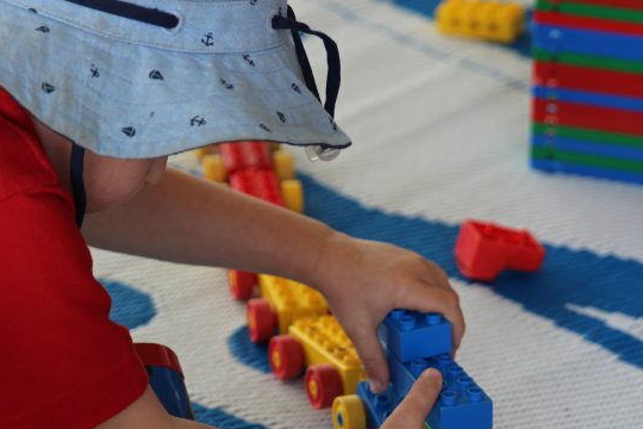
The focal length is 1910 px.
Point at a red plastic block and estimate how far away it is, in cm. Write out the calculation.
Location: (495, 250)
Edges: (455, 248), (544, 253)
Size in pixels = sqrt((544 - 455)**2 + (253 - 248)**2) = 89 px
Physical size ~ 5.4 cm
Distance = focal length * physical size / size in pixels = 1910 * 5.4 / 89 = 115.9 cm
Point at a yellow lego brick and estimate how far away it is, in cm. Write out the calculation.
Location: (480, 18)
Edges: (435, 13), (523, 23)
Size in pixels = sqrt((523 - 435)**2 + (23 - 13)**2) = 89 px
Physical size ~ 6.7 cm
Distance = focal length * physical size / size in pixels = 1910 * 6.7 / 89 = 143.8 cm
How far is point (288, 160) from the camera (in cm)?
126.2
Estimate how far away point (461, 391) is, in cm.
93.9
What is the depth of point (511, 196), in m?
1.260
